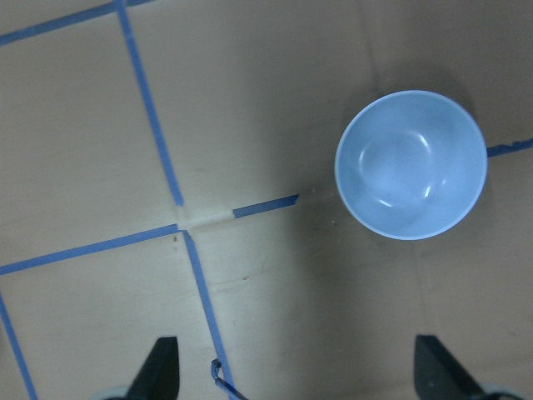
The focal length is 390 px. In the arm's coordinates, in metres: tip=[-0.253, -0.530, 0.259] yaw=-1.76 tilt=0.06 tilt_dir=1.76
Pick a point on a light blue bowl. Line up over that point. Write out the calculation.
Light blue bowl: at (411, 157)
Going straight down, the gripper lands at: (293, 223)
Error right in the image ≈ 0.123 m
Error up in the image ≈ 0.070 m
Image right, in the arm's axes = (cos(yaw), sin(yaw)) = (cos(-1.76), sin(-1.76)) = (-0.188, -0.982)
Image up, in the arm's axes = (-sin(yaw), cos(yaw)) = (0.982, -0.188)
Move = error right × image right + error up × image up = 0.123 × (-0.188, -0.982) + 0.070 × (0.982, -0.188) = (0.046, -0.134) m
Target = tip + move = (-0.253, -0.530) + (0.046, -0.134) = (-0.207, -0.664) m
Distance to move = √(0.046² + (-0.134)²) = 0.142 m
Already lined up (within 0.02 m)? 0.142 ≥ 0.02, so no
